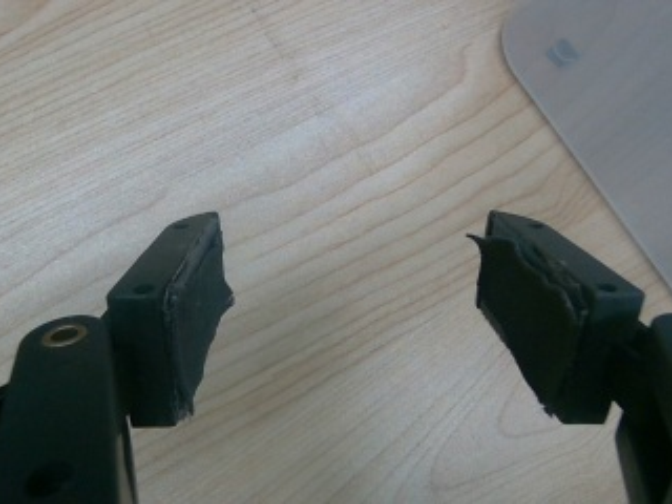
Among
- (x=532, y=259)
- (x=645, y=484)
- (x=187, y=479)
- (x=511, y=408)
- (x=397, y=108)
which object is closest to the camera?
(x=645, y=484)

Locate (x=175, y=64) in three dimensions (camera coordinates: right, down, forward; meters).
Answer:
(-0.060, -0.070, 0.168)

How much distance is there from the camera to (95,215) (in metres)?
0.150

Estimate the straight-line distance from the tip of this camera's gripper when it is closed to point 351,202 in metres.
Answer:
0.057

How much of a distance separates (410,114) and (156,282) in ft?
0.430

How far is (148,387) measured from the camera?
75 millimetres

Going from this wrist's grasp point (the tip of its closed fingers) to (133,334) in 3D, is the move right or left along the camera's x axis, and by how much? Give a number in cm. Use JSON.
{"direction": "left", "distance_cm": 3.9}

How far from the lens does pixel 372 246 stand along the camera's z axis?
0.532 ft

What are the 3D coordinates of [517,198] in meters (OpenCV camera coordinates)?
(0.069, -0.020, 0.175)

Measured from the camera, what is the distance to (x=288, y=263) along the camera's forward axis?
0.156 meters

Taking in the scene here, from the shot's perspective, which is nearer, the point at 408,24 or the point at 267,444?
the point at 267,444

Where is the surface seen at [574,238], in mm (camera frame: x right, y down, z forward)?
(90, -5, 175)

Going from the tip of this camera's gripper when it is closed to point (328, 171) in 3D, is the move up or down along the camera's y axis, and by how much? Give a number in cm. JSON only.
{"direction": "up", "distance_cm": 3.2}

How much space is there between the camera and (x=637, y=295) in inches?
2.93

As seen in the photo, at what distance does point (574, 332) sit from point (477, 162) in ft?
0.369

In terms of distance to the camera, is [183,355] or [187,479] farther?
[187,479]

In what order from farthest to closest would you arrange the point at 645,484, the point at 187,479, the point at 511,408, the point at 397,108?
the point at 397,108, the point at 511,408, the point at 187,479, the point at 645,484

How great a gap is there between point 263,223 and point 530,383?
100mm

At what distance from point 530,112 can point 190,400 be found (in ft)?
0.558

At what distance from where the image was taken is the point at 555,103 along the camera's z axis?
188mm

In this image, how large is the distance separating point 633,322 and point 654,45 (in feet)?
0.614

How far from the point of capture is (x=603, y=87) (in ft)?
0.634

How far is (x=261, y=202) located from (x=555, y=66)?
13.6cm

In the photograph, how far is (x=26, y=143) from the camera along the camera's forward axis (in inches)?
5.97

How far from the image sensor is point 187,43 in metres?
0.170

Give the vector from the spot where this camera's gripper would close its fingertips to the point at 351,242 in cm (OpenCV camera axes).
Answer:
(-0.1, -0.5, 5.0)
